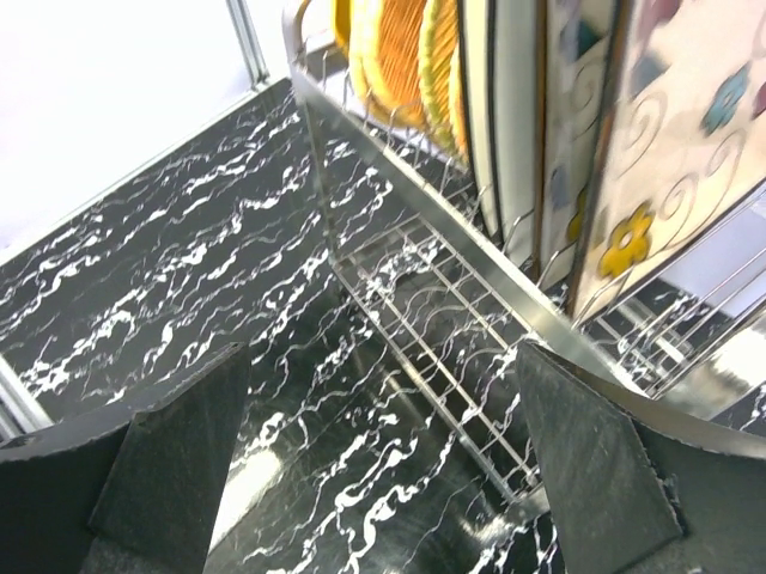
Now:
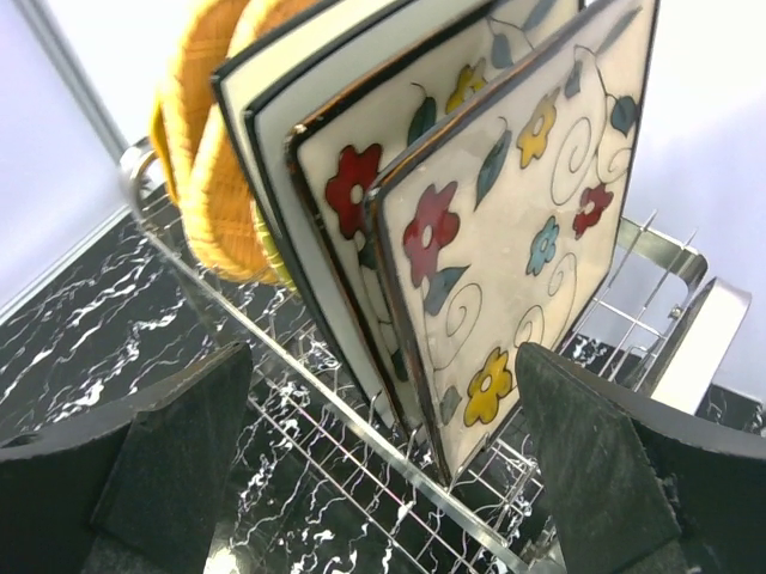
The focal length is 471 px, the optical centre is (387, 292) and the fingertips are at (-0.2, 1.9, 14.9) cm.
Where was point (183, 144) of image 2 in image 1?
out of view
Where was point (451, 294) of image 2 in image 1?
[643, 94]
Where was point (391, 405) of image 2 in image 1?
[535, 232]
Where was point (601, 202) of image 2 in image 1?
out of view
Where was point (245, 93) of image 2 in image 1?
out of view
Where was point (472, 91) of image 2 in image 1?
out of view
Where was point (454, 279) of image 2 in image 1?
[651, 75]
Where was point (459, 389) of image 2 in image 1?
[609, 222]
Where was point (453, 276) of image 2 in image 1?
[651, 71]
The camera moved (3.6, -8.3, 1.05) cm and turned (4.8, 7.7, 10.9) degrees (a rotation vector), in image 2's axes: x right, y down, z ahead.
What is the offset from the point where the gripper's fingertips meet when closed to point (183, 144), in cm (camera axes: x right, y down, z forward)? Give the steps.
Same point in image 1: out of view, so can't triangulate
Depth ≈ 26.6 cm
Right of the camera ≈ -11.7 cm
Down from the camera ≈ -8.5 cm
From the fingertips = (right, down, depth) - fingertips = (-11.7, -8.5, 26.6) - (-0.2, 1.9, 14.9) = (-11.5, -10.4, 11.7) cm
Between the fingers? no
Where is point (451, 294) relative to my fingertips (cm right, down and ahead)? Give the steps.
Same point in image 1: (643, 94)
Lens distortion: small
With the camera's turn undone = (643, 94) rotated by (-4.8, -7.7, -10.9) degrees = (526, 113)
Parallax in y = 113 - 294 = -181 px
Pixels from centre = 113 - 292 = -179 px
Depth = (focal length * move down - pixels from centre * move ahead) / parallax = (471 * (-8.3) - (-179) * 1.05) / (-181) = (-3909.3 - (-187.95)) / (-181) = -3721.35 / (-181) = 20.6 cm
Right of the camera = (x - centre x) * depth / focal length = (451 - 387) * 20.6 / 471 = 2.8 cm
Down from the camera = (y - centre y) * depth / focal length = (294 - 292) * 20.6 / 471 = 0.1 cm
From the fingertips = (right, down, depth) - fingertips = (2.8, 0.1, 20.6) - (-0.2, 1.9, 14.9) = (3.0, -1.8, 5.7) cm
Between the fingers? no
